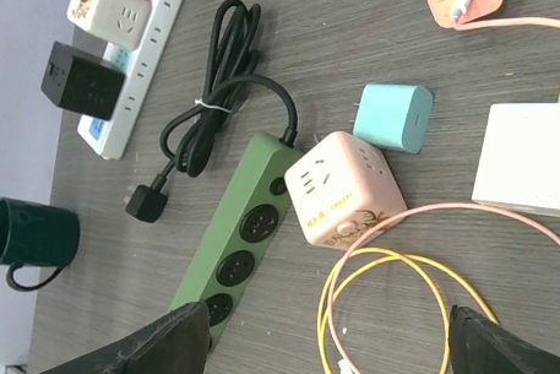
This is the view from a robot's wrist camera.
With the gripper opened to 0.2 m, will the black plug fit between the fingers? yes
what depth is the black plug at Looks like 0.521 m.
